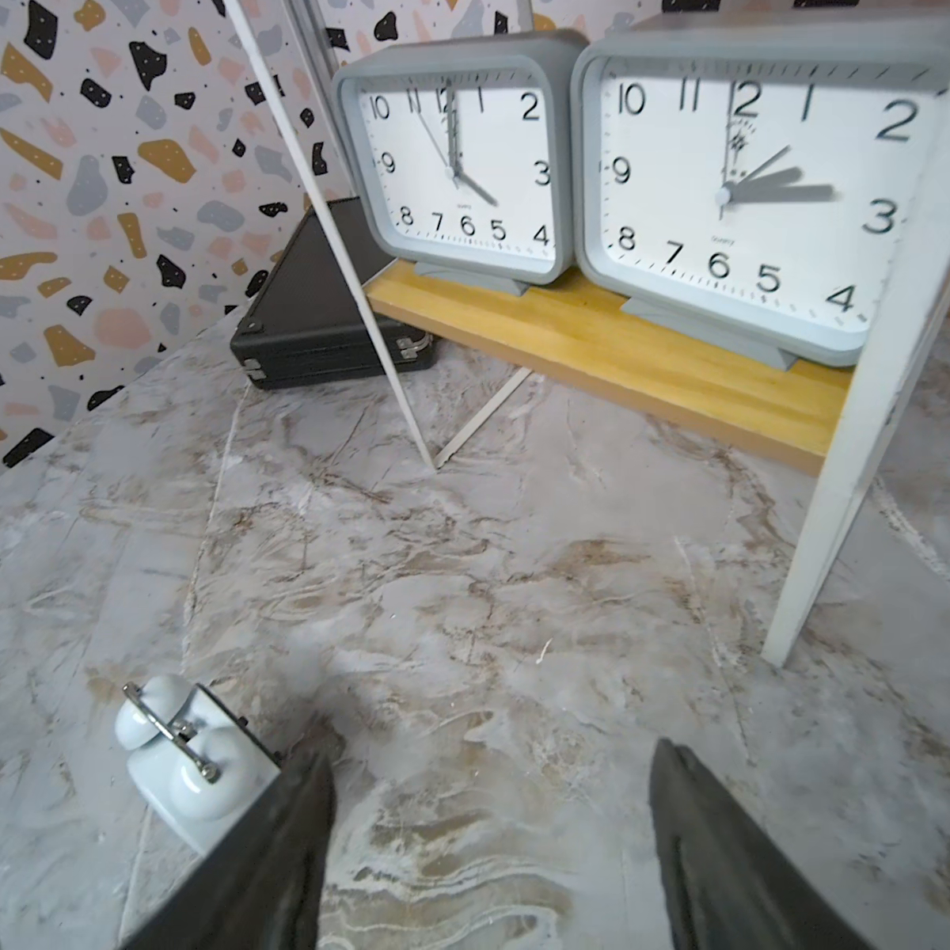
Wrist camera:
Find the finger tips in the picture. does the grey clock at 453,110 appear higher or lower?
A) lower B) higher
B
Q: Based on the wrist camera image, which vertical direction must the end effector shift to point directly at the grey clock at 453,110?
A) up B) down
A
